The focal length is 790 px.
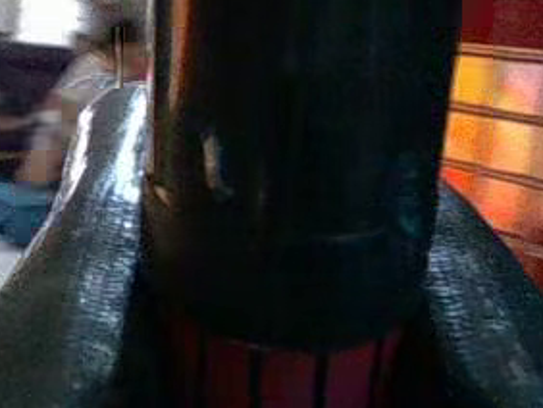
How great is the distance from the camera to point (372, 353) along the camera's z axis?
0.062 meters

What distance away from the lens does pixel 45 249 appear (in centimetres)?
6.4

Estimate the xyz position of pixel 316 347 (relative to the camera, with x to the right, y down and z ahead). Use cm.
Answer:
(0.3, 1.0, 6.0)

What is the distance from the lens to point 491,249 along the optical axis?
0.221ft

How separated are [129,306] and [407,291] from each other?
21mm

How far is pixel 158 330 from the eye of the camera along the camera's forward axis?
6.1 centimetres

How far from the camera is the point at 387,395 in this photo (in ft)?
0.214

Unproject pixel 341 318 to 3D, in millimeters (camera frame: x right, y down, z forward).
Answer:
(5, 8, 60)

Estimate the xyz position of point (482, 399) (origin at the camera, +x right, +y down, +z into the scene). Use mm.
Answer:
(14, 13, 57)

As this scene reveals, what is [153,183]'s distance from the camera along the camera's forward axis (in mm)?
60

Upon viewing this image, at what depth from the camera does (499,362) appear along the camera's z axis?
0.192 ft

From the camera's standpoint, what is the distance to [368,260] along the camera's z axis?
59 millimetres

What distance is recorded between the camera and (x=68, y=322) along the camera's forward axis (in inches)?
2.22

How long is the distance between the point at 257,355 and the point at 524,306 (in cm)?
2.1
